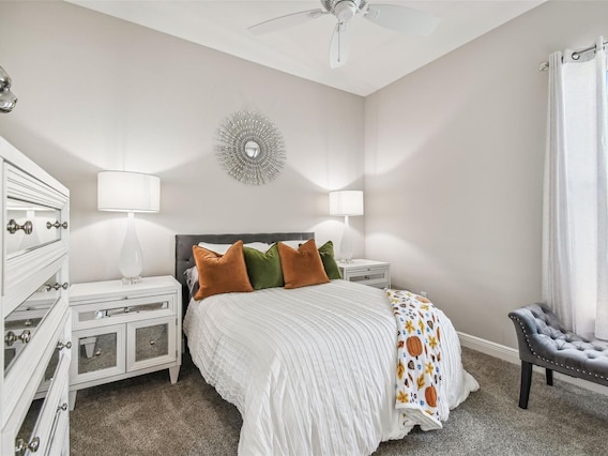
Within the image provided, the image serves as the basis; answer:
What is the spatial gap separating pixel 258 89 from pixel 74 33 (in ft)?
5.10

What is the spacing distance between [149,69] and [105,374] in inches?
96.8

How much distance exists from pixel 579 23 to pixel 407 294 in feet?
7.65

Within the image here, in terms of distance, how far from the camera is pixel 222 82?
318 cm

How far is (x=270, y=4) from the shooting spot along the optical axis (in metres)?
2.49

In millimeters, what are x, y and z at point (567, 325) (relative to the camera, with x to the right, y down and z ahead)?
(1867, 691, 2130)

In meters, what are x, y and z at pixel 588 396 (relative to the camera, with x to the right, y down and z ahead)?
(1.94, 1.15, 2.04)

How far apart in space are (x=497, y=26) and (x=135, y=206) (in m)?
3.38

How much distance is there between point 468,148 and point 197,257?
8.65ft

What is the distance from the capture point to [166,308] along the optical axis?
2.36 meters

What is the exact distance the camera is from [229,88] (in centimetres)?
322

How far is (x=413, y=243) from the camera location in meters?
3.51

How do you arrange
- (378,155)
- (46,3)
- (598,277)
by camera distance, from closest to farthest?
1. (598,277)
2. (46,3)
3. (378,155)

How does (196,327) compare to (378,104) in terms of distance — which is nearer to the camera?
(196,327)

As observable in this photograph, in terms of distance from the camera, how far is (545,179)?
7.48 feet

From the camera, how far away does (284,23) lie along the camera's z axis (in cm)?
212

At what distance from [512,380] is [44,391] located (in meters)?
2.75

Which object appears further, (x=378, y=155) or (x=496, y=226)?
(x=378, y=155)

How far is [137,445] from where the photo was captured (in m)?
1.73

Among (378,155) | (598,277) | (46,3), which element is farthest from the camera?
(378,155)

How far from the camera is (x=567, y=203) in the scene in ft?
7.04

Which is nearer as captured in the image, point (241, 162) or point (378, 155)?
point (241, 162)

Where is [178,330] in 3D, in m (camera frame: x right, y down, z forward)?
(-0.93, 0.76, 2.40)
